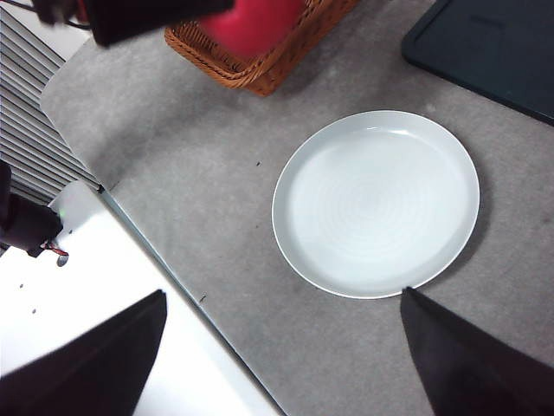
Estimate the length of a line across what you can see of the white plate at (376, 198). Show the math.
Real span ≈ 18.6 cm
Opposite edges: (277, 242), (473, 166)
Span in the image = √((473 − 277)² + (242 − 166)²) = 210 px
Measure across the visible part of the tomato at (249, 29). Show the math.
Real span ≈ 6.5 cm
Opposite edges: (202, 29), (290, 29)
Span in the image = 290 − 202 = 88 px
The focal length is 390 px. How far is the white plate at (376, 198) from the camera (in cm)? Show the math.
Distance from the camera = focal length × real span ÷ span in the image = 390 × 18.6 ÷ 210 = 34.5 cm
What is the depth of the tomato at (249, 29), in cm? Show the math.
Distance from the camera = focal length × real span ÷ span in the image = 390 × 6.5 ÷ 88 = 28.8 cm
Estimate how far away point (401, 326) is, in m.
0.318
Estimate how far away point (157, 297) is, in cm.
11.5
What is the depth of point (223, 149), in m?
0.472
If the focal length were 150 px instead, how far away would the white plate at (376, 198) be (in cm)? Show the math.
Distance from the camera = focal length × real span ÷ span in the image = 150 × 18.6 ÷ 210 = 13.3 cm
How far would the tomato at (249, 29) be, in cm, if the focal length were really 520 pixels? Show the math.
Distance from the camera = focal length × real span ÷ span in the image = 520 × 6.5 ÷ 88 = 38.4 cm
